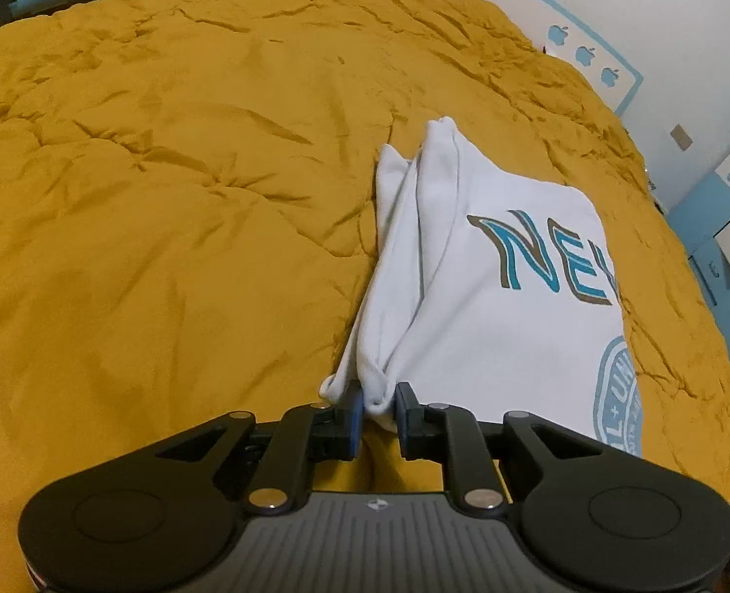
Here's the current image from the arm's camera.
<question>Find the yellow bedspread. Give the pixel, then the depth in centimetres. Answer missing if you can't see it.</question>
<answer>(178,222), 17.3 centimeters</answer>
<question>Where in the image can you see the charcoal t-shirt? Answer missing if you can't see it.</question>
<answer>missing</answer>
